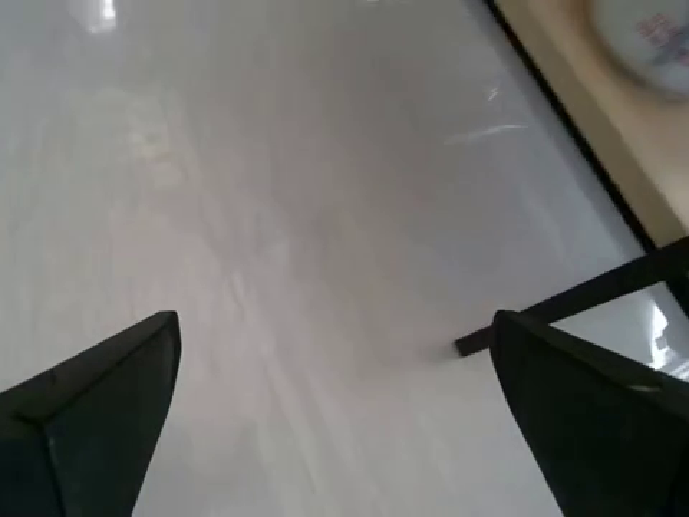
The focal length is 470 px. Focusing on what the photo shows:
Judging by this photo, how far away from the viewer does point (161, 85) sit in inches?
11.44

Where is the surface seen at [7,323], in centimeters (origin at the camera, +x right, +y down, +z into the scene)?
(-16.3, 3.2, 20.9)

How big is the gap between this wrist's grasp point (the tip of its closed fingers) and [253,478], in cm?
15.3

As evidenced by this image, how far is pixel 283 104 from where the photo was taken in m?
0.320

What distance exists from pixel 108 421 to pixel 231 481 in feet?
0.568

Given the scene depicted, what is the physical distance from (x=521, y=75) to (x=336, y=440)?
13.73 inches

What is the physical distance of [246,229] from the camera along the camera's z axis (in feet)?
0.899

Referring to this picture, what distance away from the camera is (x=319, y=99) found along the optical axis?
0.332 meters

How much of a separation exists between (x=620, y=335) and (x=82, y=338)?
1.137ft

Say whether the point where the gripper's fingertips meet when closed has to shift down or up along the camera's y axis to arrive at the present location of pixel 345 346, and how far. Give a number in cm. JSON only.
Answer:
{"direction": "down", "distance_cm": 3.3}

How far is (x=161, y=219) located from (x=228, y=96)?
102 millimetres

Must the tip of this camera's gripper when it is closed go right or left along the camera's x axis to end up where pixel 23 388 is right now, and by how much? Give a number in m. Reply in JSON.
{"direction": "left", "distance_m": 0.046}

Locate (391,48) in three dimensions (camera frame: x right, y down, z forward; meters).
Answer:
(0.037, -0.170, 0.380)

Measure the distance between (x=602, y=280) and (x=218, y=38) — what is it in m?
0.283

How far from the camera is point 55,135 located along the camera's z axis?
9.93 inches

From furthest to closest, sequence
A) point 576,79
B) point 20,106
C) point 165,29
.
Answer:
point 165,29, point 20,106, point 576,79

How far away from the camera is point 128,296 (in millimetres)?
235

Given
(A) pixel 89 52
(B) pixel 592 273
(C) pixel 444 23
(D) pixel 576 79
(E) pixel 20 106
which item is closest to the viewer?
(D) pixel 576 79

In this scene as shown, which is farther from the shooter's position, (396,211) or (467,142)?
(467,142)

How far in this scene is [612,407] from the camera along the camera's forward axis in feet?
0.255

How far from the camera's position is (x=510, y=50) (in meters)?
0.432

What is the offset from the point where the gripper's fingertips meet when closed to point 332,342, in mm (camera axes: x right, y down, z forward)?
(-7, 30, 157)

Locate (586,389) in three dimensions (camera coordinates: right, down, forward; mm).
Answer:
(41, 22, 83)

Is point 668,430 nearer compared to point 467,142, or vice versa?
point 668,430

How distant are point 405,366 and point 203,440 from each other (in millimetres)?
121

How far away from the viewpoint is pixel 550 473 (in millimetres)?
95

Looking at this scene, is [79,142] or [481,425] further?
[481,425]
